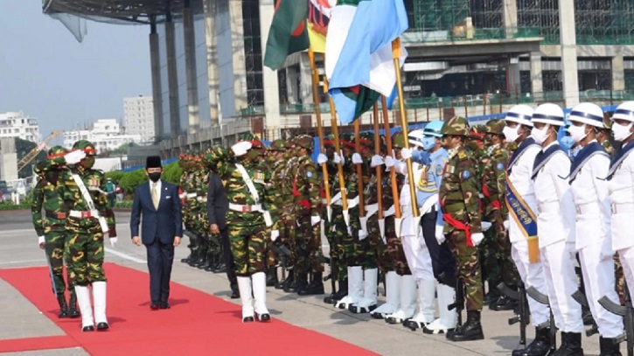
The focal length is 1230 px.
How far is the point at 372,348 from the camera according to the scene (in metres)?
11.4

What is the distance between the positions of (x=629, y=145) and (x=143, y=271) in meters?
15.2

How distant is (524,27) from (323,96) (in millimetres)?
12963

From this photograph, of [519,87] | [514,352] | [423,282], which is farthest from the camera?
[519,87]

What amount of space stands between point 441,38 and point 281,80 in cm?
1082

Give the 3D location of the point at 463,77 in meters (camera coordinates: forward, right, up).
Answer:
(77.25, 9.14, 6.29)

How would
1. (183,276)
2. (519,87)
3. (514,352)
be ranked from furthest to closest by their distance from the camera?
1. (519,87)
2. (183,276)
3. (514,352)

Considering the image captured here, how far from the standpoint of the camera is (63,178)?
14406 millimetres

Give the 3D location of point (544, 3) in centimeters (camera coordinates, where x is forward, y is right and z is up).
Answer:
(7644, 1408, 1083)

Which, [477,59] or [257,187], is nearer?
[257,187]

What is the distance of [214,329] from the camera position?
1363 cm

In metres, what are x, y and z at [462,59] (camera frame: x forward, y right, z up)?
(74.56, 8.77, 7.13)

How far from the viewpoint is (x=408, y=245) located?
12602 mm

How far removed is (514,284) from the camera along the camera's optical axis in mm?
14305

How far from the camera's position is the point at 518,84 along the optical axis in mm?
73688

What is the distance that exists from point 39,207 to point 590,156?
7.94 meters

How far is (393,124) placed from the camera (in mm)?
48156

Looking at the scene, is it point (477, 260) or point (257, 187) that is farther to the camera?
point (257, 187)

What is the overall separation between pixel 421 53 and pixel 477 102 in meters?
9.12

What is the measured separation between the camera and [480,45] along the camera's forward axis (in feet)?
238

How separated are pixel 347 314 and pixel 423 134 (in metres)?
2.83

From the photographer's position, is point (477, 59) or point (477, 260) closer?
point (477, 260)

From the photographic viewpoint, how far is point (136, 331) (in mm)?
13797
